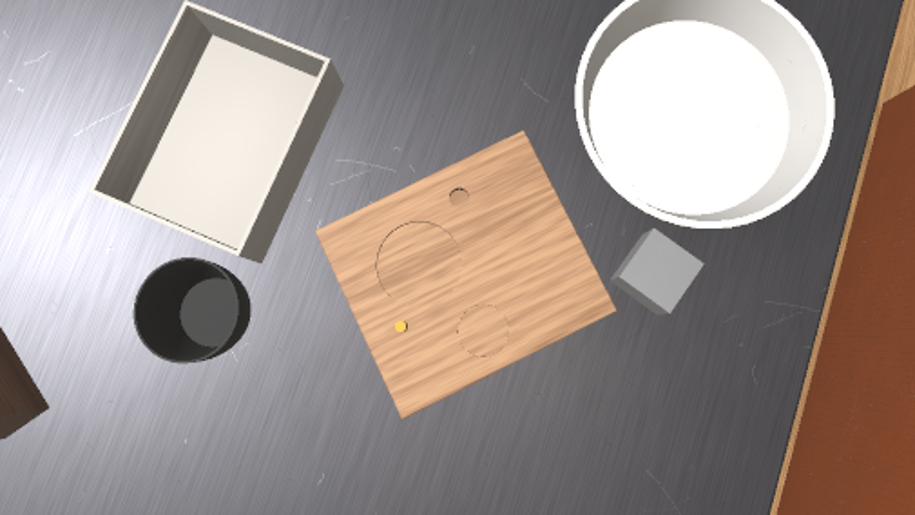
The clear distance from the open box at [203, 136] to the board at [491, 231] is 2cm.
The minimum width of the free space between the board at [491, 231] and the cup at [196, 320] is 4cm.
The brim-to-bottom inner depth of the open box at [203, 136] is 4cm.
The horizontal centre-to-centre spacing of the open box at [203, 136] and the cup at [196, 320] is 9cm.
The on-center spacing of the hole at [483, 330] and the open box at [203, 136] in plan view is 17cm.
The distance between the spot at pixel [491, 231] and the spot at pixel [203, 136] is 16cm.
